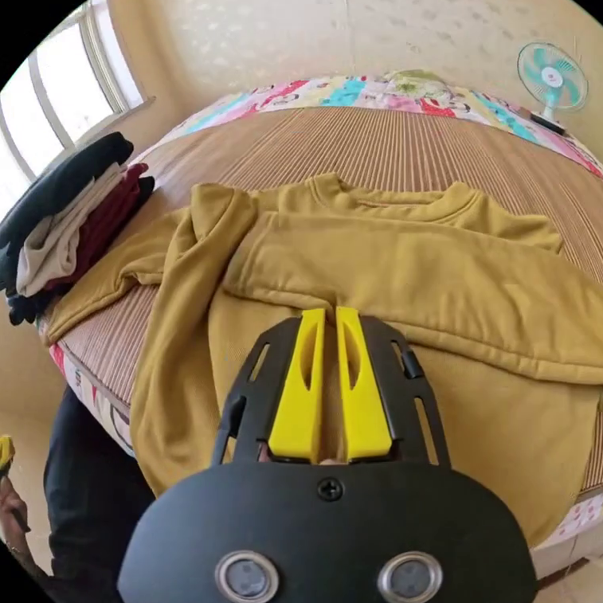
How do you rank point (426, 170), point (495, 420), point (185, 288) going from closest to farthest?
point (495, 420)
point (185, 288)
point (426, 170)

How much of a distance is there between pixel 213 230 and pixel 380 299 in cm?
19.1

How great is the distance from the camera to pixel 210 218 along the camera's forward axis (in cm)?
24.3

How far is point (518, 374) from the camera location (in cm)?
13.1

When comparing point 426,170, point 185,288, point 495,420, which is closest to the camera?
point 495,420

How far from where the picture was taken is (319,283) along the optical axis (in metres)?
0.208

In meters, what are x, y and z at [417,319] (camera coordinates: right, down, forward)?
(0.101, 0.014, 0.176)

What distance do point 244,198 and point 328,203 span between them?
11.2 centimetres

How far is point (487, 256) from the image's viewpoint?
0.605ft

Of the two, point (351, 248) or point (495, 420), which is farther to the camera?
point (351, 248)

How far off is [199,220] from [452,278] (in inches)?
11.06

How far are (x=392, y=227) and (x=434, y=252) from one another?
5.6cm

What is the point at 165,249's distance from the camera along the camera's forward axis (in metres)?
0.311

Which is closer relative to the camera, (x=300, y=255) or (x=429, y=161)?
(x=300, y=255)

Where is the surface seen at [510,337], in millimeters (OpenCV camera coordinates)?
(187, 29, 141)

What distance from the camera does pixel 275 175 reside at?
0.371 meters

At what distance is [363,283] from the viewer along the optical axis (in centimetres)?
20.2

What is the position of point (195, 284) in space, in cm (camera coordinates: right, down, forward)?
(-10.7, -1.8, 21.2)

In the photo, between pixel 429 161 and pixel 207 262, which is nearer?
pixel 207 262

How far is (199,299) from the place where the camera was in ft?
0.699

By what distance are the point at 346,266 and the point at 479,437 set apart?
196 mm

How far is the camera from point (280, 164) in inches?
15.50

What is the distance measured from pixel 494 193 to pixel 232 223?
40.9 cm
